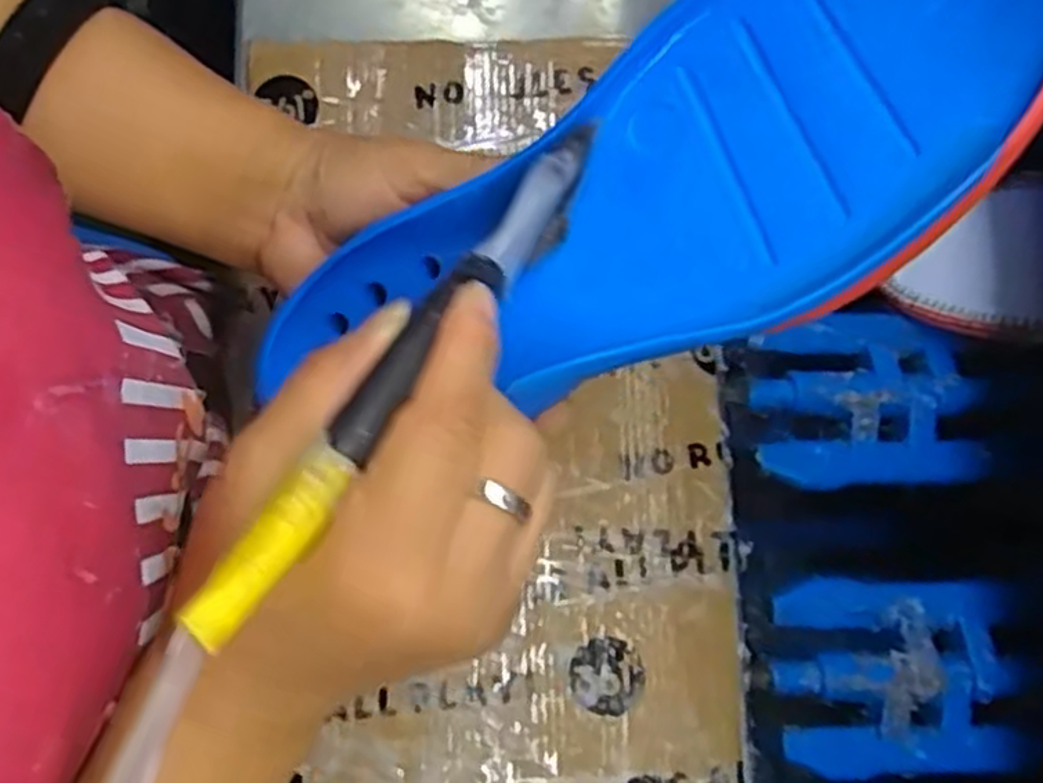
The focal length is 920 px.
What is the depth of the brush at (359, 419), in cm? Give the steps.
Edge pixels: (594, 129), (189, 638)
Actual span across the line of sight ≈ 15.9 cm
Span in pixels = sqrt((594 - 189)^2 + (638 - 129)^2) = 650 px
Depth = focal length * actual span / span in pixels = 920 * 15.9 / 650 = 22.5 cm
